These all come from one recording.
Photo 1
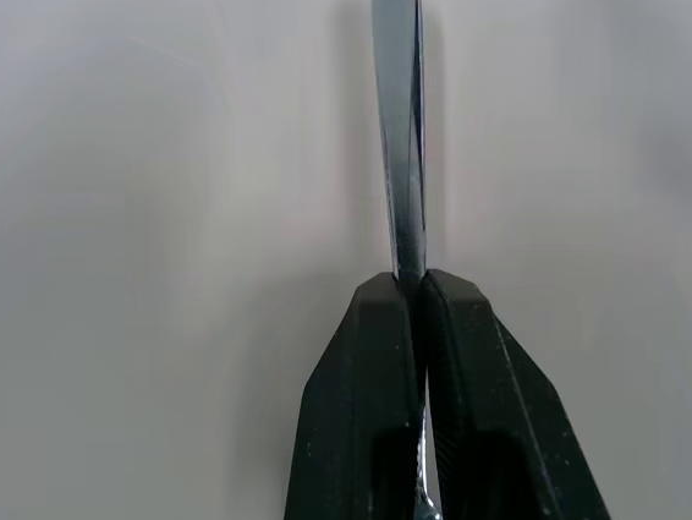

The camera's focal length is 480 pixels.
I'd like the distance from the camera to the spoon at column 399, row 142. Relative to the camera, the spoon at column 399, row 142 sits at a depth of 11 cm.
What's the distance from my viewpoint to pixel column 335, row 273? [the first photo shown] In camera coordinates, pixel column 335, row 273 has a depth of 11 cm.
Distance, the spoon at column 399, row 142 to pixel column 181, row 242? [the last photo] The segment joining the spoon at column 399, row 142 and pixel column 181, row 242 has a length of 5 cm.
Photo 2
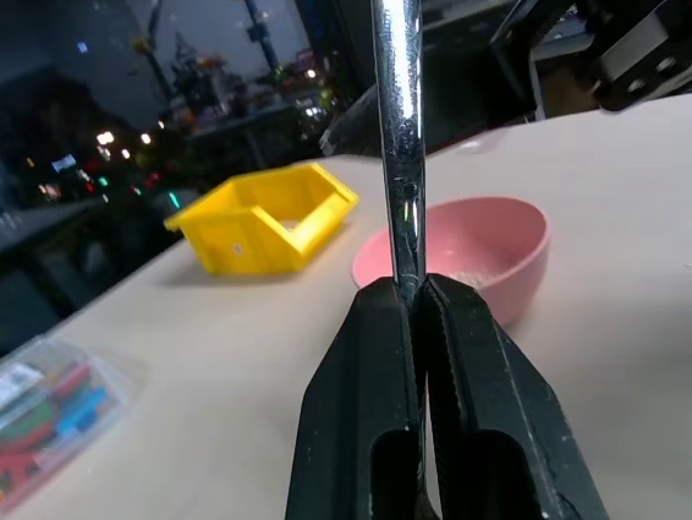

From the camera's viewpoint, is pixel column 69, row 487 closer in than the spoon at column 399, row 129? No.
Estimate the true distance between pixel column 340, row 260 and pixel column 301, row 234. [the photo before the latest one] The straight-line distance between pixel column 340, row 260 and pixel column 301, row 234 is 1 cm.
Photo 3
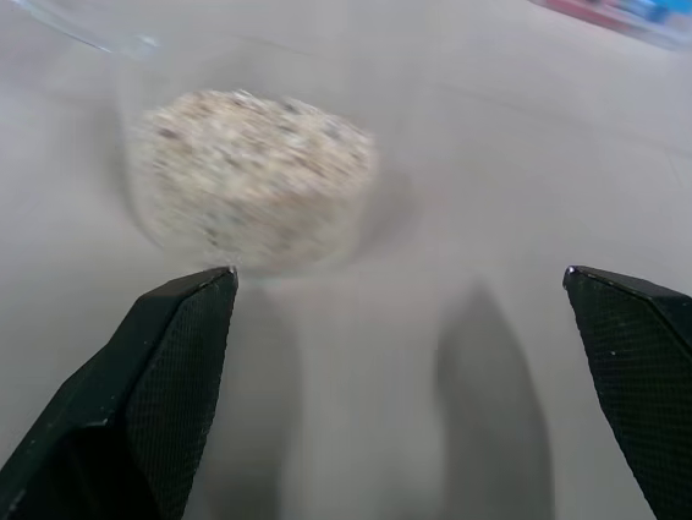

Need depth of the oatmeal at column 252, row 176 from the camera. The camera's distance to the oatmeal at column 252, row 176 comes out to 10 cm.
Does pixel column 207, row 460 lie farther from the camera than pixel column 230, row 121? No.
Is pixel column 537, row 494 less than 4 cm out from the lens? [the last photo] No.
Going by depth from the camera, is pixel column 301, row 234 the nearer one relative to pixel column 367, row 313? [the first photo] No.
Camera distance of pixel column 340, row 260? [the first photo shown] Pixel column 340, row 260 has a depth from the camera of 11 cm.
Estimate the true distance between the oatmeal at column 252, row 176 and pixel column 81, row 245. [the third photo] The 3D distance between the oatmeal at column 252, row 176 and pixel column 81, row 245 comes to 4 cm.
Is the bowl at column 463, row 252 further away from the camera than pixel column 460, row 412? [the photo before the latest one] Yes.
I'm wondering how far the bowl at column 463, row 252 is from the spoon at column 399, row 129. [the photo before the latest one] Measured point to point, the spoon at column 399, row 129 and the bowl at column 463, row 252 are 24 cm apart.
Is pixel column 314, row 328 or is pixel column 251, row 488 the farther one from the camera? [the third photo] Between pixel column 251, row 488 and pixel column 314, row 328, the one that lies farther from the camera is pixel column 314, row 328.
